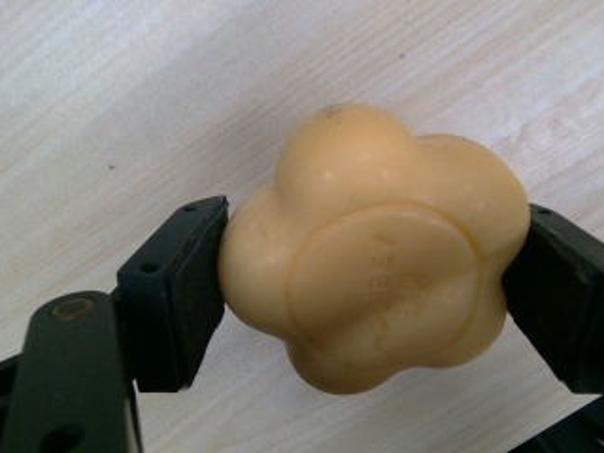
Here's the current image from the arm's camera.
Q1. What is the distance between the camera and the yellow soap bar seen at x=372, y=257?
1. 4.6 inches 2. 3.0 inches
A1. 2. 3.0 inches

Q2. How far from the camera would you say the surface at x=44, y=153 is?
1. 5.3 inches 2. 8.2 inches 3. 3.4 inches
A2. 1. 5.3 inches

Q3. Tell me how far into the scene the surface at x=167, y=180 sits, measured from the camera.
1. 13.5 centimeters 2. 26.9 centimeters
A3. 1. 13.5 centimeters

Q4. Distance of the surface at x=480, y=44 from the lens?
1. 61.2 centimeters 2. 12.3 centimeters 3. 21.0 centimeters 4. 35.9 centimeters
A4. 2. 12.3 centimeters

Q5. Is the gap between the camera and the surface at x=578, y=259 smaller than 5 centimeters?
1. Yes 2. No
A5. 2. No

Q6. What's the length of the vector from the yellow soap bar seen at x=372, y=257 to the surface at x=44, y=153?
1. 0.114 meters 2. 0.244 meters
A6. 1. 0.114 meters

